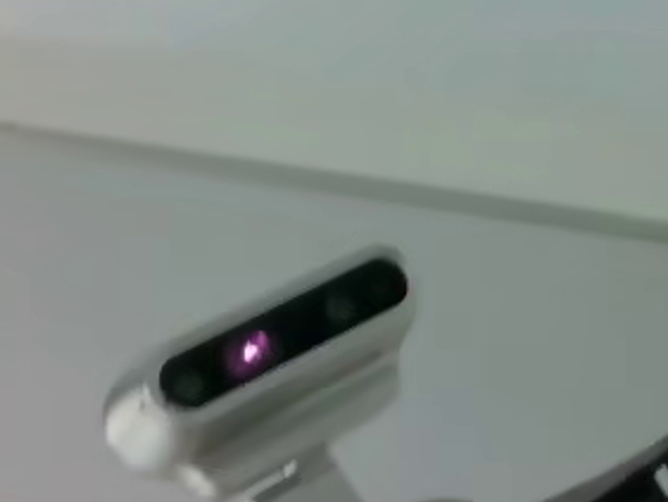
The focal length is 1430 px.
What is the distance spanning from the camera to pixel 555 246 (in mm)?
1170

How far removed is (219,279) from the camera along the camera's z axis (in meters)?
1.221

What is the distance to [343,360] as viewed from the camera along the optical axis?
0.392 metres

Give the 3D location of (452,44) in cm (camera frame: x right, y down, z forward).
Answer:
(6.8, -11.9, 82.2)

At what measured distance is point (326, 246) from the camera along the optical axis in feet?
3.944

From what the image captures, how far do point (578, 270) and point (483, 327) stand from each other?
0.091 metres

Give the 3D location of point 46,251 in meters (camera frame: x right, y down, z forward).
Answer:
(-0.239, -0.001, 1.244)

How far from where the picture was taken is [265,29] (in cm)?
85.1

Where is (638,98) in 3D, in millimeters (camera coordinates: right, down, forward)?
(182, -91, 846)

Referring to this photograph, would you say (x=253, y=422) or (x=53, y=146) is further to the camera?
(x=53, y=146)

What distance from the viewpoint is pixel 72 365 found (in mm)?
1242

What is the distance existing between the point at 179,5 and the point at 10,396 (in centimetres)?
51.3

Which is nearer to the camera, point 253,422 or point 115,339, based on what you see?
point 253,422

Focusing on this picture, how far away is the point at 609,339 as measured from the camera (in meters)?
1.159

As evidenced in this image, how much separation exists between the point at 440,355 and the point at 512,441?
90mm

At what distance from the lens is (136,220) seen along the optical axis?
123.4 centimetres

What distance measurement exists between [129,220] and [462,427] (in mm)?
329

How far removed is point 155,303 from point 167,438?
864 mm

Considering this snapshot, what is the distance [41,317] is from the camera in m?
1.243

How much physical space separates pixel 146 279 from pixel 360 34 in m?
0.458
